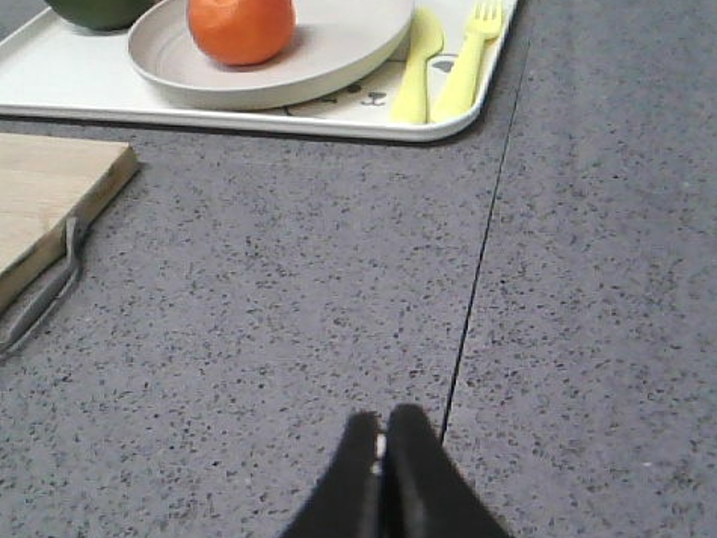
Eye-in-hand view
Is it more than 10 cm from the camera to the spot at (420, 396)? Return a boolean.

True

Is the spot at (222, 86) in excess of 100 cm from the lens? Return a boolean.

False

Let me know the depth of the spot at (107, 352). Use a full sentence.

The scene depth at the spot at (107, 352) is 33.6 cm.

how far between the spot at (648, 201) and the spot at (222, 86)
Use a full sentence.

A string stretched from the spot at (648, 201) to the spot at (222, 86) would measure 28.6 cm.

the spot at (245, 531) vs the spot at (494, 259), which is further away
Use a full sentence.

Comparing the spot at (245, 531) with the spot at (494, 259), the object at greater depth is the spot at (494, 259).

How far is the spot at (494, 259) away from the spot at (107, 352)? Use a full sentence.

As the crow flies, the spot at (494, 259) to the spot at (107, 352) is 18.2 cm.

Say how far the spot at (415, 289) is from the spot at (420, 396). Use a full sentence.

The straight-line distance between the spot at (415, 289) and the spot at (420, 396) is 6.3 cm.

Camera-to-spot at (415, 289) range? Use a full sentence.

The scene depth at the spot at (415, 289) is 34.3 cm.

